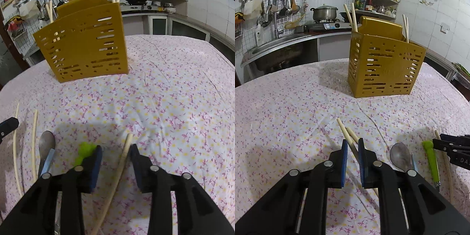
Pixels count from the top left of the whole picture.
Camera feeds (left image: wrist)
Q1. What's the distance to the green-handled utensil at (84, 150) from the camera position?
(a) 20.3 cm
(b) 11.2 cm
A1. b

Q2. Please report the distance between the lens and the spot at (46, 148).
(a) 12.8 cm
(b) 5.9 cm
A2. a

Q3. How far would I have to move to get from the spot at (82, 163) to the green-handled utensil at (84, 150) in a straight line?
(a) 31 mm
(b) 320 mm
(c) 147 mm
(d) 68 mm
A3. a

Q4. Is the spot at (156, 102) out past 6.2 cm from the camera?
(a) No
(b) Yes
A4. b

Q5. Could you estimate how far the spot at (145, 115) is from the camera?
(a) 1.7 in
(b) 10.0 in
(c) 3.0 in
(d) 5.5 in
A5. d

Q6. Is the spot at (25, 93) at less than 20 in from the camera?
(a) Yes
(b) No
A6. a

